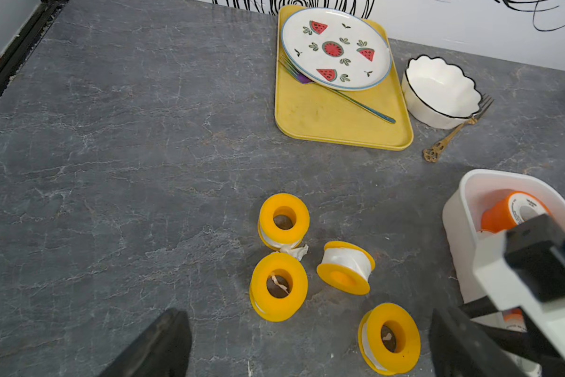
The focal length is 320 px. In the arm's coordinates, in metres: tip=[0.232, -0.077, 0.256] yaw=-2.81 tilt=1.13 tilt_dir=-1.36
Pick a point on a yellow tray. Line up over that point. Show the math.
Yellow tray: at (313, 116)
Spot straight below the gripper: (243, 373)
Error right in the picture: about 0.069 m
Error up in the picture: about 0.306 m
Picture right, in the arm's axes = (cos(yaw), sin(yaw)) = (cos(-2.81), sin(-2.81)) = (-0.946, -0.326)
Picture up, in the arm's axes = (-sin(yaw), cos(yaw)) = (0.326, -0.946)
Move = error right * picture right + error up * picture up = 0.069 * (-0.946, -0.326) + 0.306 * (0.326, -0.946) = (0.034, -0.312) m
Goal = tip + move = (0.232, -0.077) + (0.034, -0.312) = (0.266, -0.389) m
Length of the move = sqrt(0.034^2 + (-0.312)^2) = 0.314 m
Lined up already (within 0.02 m)? 0.314 >= 0.02, so no
